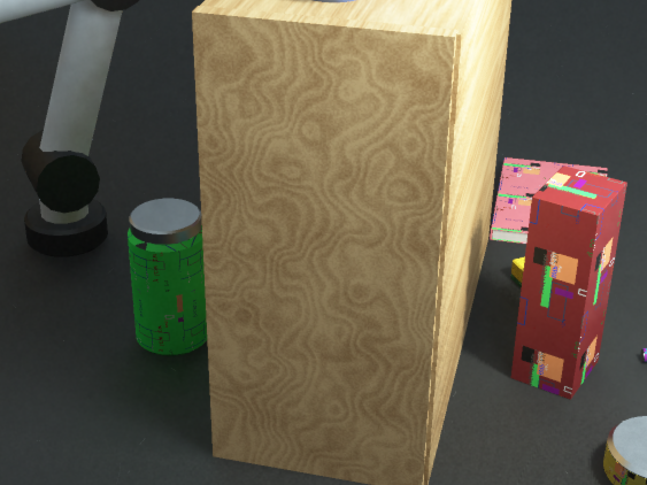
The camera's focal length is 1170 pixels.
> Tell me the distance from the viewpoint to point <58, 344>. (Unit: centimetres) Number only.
118.9
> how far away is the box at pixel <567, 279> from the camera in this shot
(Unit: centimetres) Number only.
106.4
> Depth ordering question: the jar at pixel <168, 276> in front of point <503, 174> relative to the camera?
yep
